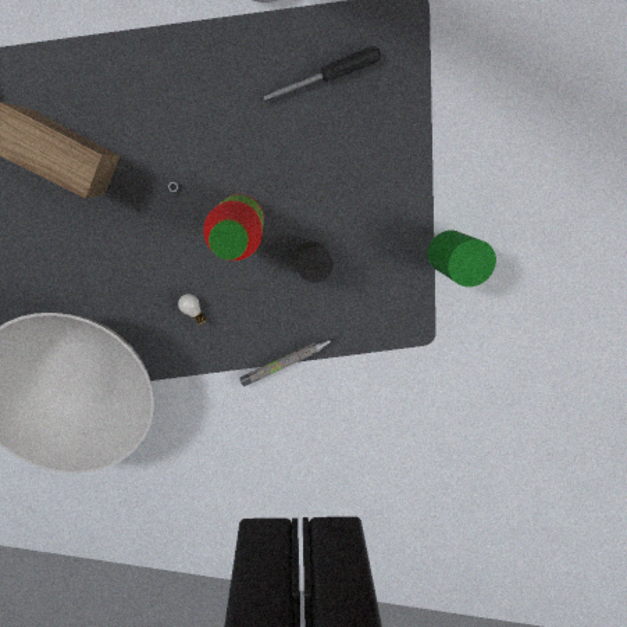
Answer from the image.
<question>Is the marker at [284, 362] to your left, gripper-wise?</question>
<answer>yep</answer>
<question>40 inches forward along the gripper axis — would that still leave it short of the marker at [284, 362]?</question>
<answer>nope</answer>
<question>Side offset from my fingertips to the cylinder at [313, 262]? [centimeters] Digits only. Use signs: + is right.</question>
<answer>2.1</answer>
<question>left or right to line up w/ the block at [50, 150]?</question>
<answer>left</answer>
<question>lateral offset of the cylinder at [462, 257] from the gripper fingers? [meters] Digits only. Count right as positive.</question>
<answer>0.168</answer>
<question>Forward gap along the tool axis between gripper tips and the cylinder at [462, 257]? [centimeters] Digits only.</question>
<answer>37.9</answer>
